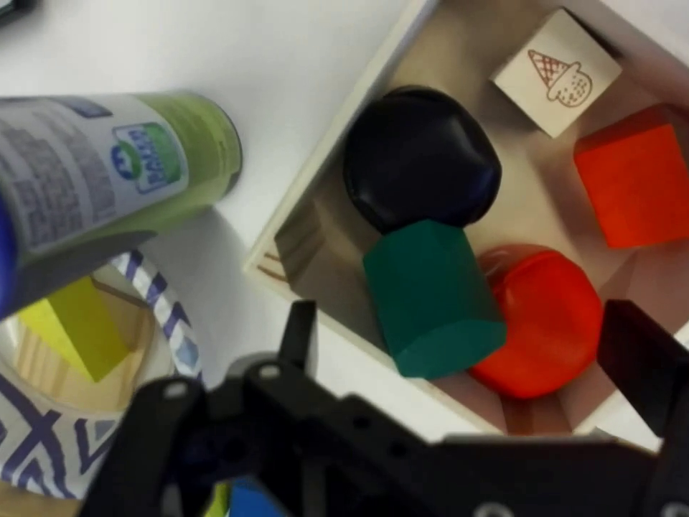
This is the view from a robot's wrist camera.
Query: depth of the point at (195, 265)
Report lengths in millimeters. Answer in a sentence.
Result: The point at (195, 265) sits 240 millimetres from the camera.
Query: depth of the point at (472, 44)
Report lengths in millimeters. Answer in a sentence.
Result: The point at (472, 44) sits 196 millimetres from the camera.
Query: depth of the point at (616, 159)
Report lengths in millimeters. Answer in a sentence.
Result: The point at (616, 159) sits 179 millimetres from the camera.
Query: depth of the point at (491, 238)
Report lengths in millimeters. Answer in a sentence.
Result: The point at (491, 238) sits 216 millimetres from the camera.
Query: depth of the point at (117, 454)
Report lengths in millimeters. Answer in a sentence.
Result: The point at (117, 454) sits 91 millimetres from the camera.
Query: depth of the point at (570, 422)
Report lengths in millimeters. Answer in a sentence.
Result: The point at (570, 422) sits 188 millimetres from the camera.
